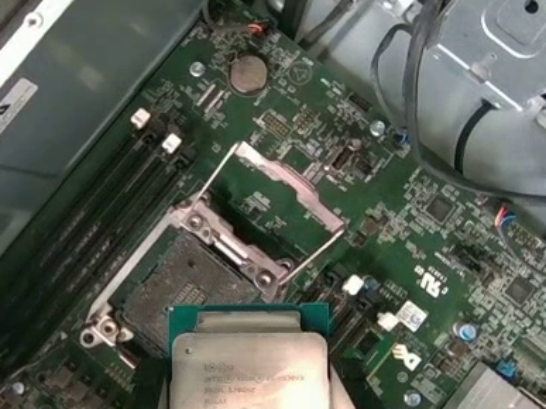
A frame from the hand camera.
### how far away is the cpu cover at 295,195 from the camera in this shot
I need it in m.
about 0.298 metres

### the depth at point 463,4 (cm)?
about 22.2 centimetres

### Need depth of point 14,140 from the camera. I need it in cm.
about 20.4 centimetres

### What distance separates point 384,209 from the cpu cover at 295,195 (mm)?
about 47 millimetres

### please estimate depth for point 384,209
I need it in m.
about 0.302 metres

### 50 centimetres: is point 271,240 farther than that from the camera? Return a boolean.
false

